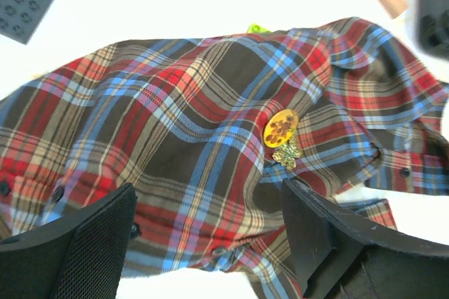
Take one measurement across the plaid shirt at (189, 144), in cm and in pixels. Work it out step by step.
Real size ≈ 23.2 cm
Endpoints: (178, 39), (202, 269)
Apparent size = √((202 − 178)² + (269 − 39)²) = 231 px
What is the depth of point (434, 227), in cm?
37.7
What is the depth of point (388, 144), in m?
0.372
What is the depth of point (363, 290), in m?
0.072
